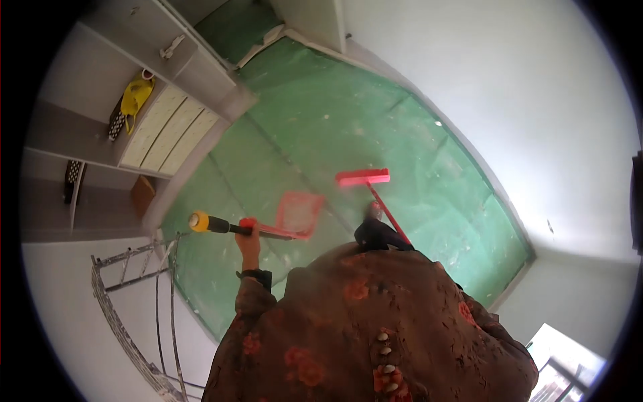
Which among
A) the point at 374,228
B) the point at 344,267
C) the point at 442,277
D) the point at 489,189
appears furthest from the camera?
the point at 489,189

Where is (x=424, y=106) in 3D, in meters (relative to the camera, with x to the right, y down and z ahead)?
(0.688, -0.721, 1.296)

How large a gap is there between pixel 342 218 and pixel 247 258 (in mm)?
905

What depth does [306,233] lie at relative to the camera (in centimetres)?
119.5

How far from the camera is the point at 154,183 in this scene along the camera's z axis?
58.30 inches

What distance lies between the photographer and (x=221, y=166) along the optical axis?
4.831 feet

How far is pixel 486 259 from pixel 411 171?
89.8 centimetres

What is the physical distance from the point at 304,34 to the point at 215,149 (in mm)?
1270

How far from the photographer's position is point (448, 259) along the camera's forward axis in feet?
4.14

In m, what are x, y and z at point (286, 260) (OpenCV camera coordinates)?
(-0.320, 0.401, 1.397)

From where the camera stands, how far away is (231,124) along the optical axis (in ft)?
4.78

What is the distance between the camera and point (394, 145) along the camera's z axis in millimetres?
1343

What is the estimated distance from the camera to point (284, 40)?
4.813 feet

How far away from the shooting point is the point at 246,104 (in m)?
1.46

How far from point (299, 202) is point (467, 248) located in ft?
3.99

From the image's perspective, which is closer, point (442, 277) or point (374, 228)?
point (442, 277)

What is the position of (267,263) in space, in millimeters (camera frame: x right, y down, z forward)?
(-461, 425, 1387)

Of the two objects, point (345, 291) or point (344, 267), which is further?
point (344, 267)

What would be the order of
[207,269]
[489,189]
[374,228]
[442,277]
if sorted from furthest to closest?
[207,269], [489,189], [374,228], [442,277]

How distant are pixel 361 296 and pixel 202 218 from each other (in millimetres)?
278

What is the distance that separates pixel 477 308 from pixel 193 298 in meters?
2.15

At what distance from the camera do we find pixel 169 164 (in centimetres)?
169.2

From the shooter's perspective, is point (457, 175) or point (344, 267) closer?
point (344, 267)
